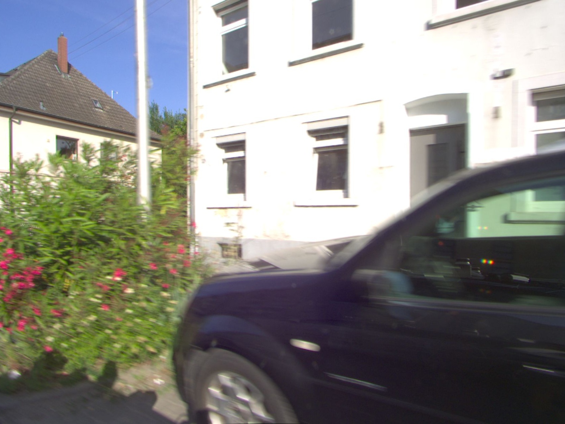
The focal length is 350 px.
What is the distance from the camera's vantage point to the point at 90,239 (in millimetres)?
3683

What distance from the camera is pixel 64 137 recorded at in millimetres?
19821

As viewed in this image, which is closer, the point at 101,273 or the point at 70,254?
the point at 101,273

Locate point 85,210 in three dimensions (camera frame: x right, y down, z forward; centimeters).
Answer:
(-225, -2, 384)

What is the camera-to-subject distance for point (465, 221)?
1490 mm

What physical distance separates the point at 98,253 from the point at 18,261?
2.44 feet

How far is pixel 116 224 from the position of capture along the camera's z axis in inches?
150

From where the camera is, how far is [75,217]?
3344 millimetres

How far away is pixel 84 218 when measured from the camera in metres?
3.47

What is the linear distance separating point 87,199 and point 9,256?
0.85 meters

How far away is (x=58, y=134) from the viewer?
1954cm

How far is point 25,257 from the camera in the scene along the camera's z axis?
123 inches

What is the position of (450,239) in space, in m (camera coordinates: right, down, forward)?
(0.71, 0.11, 1.51)

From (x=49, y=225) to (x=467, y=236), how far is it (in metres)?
3.59

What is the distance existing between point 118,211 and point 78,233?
1.51ft

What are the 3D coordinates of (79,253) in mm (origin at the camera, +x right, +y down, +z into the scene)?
(-2190, 433, 3612)

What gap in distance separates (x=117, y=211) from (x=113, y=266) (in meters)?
0.64

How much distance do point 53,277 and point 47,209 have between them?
103 cm

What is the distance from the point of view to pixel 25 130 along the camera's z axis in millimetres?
17943

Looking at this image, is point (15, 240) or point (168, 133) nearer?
point (15, 240)

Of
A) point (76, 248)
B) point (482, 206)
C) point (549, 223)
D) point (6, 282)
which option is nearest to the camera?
point (549, 223)

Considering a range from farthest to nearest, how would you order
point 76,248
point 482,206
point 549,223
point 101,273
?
point 101,273
point 76,248
point 482,206
point 549,223
